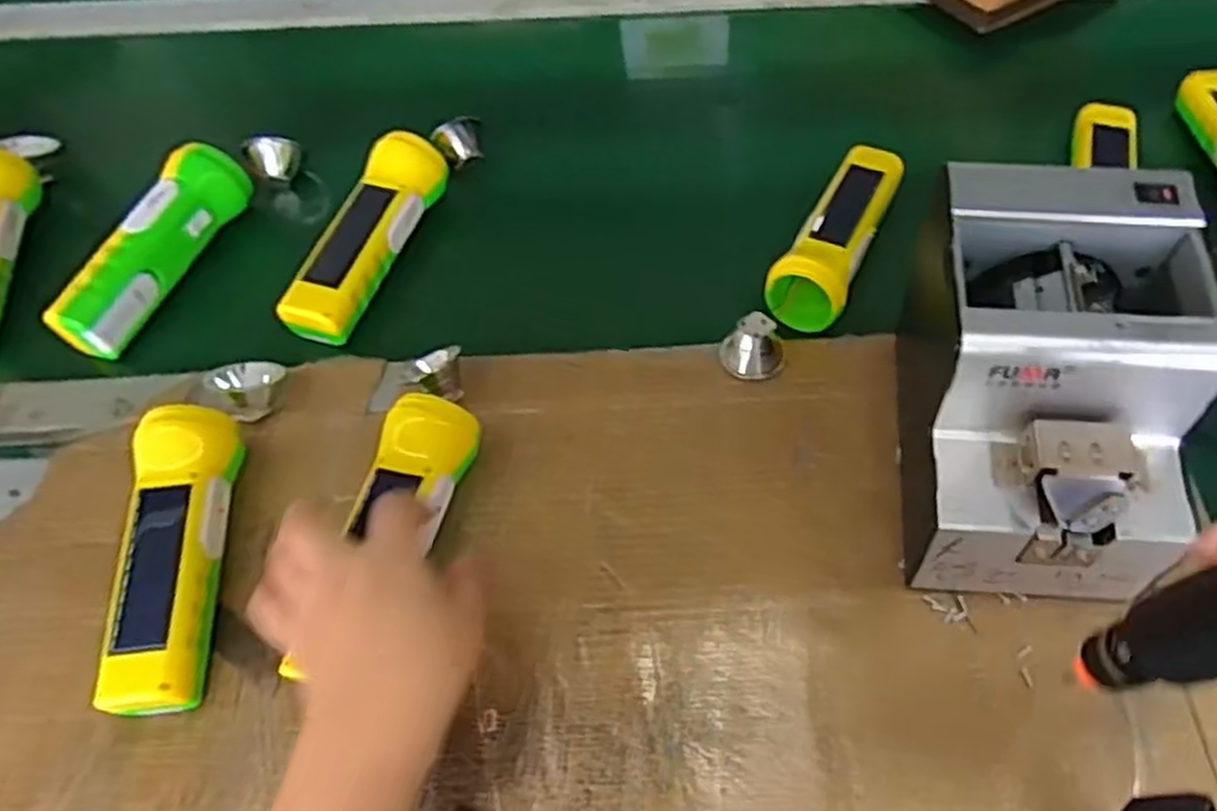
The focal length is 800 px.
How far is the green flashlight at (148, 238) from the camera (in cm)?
55.7
